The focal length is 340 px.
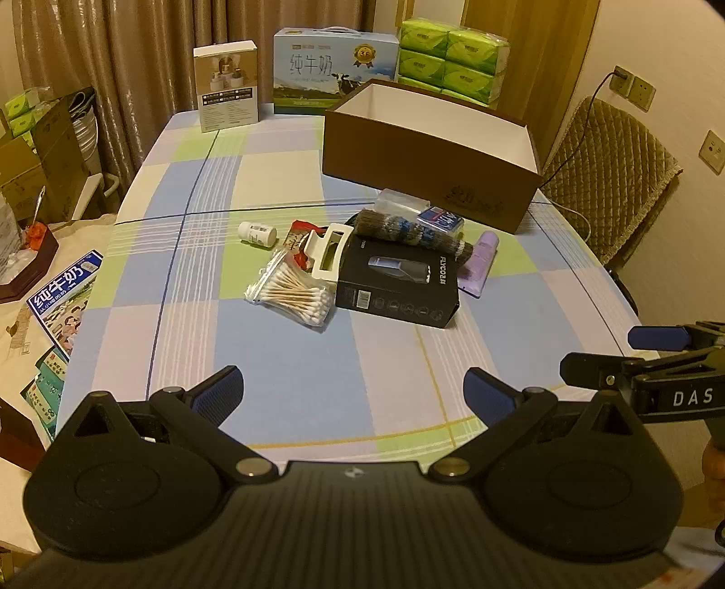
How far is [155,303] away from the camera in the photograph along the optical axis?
1.163ft

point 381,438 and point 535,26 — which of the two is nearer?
point 381,438

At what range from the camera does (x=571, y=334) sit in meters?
0.38

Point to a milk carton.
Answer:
(335, 68)

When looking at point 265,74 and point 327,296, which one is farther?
point 265,74

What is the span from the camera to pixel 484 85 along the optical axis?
658mm

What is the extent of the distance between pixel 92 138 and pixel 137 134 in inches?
10.75

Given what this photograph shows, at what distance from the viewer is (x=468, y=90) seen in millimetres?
695

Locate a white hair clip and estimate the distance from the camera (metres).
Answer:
[329,251], 0.405 metres

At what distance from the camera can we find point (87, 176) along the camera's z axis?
3.535ft

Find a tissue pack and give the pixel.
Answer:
(441, 222)

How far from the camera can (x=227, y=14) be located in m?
1.05

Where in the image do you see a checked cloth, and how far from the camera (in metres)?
(281, 362), 0.327 metres

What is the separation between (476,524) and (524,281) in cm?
45.0

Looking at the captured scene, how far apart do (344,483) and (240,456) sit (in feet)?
0.08

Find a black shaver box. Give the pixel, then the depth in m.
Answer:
(398, 283), 0.350 m

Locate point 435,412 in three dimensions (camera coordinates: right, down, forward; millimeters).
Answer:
(78, 119, 305)

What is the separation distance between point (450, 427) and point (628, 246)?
0.89m

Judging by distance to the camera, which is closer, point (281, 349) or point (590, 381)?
point (590, 381)

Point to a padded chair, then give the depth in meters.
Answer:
(606, 181), 0.770 meters

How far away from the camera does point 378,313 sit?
0.37 meters

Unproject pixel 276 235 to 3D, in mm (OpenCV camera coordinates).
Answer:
(-103, -70, 434)

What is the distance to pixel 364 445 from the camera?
0.28m
